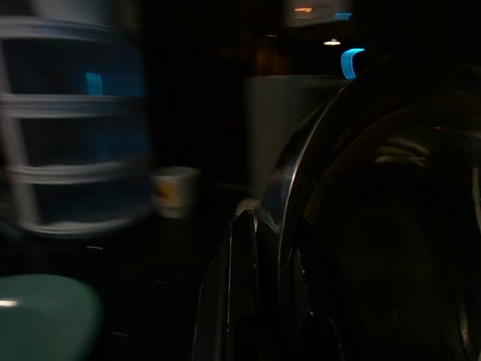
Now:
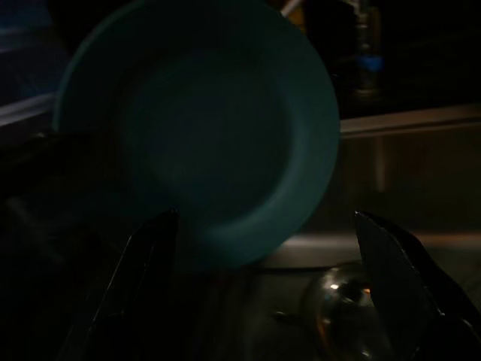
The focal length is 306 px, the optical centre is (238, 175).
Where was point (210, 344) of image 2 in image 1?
out of view
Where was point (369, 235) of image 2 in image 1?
on the gripper
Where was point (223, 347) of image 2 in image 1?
out of view
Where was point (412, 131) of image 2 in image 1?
out of view
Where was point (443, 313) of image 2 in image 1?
on the gripper
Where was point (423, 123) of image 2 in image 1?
out of view
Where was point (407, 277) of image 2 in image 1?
on the gripper
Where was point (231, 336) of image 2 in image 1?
out of view
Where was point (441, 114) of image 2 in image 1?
out of view
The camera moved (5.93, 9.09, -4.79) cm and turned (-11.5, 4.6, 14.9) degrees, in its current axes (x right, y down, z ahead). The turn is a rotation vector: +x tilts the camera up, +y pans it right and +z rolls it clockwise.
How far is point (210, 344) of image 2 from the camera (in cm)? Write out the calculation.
In image 1: out of view, so can't triangulate
Depth ≈ 39.0 cm
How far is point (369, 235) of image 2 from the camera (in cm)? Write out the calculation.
In image 1: it moves with the camera, so can't triangulate
Depth ≈ 9.8 cm
